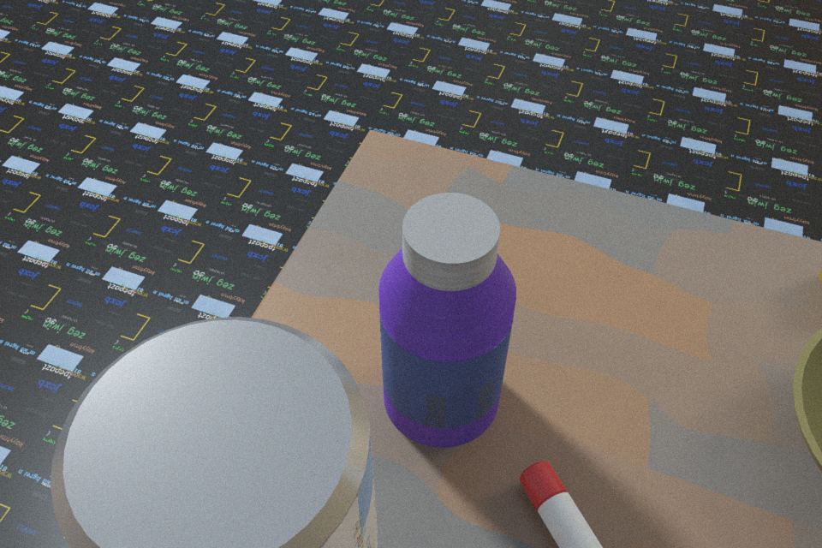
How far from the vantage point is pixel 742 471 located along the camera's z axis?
299 mm

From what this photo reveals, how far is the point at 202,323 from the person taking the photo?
0.206 meters

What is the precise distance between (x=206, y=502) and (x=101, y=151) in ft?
4.695

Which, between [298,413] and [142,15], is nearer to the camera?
[298,413]

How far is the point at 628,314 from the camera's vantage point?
346 mm

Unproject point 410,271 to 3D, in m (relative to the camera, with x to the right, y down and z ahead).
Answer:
(0.000, -0.001, 0.248)

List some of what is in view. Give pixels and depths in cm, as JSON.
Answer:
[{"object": "bottle", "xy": [445, 321], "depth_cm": 24.9}]

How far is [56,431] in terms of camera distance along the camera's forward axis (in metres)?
1.101

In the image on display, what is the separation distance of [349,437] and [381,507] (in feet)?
0.376

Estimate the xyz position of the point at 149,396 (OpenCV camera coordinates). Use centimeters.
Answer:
(-6.3, 3.0, 19.2)

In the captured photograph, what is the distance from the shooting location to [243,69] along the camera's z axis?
164.0 centimetres

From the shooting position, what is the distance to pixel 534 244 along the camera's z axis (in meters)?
0.373

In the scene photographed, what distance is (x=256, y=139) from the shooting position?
1.499 metres

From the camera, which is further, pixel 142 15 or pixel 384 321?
pixel 142 15

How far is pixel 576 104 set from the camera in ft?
5.143

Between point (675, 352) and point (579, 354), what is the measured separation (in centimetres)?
4.0

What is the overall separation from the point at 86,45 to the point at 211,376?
170.8cm

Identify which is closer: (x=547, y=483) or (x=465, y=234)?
(x=465, y=234)
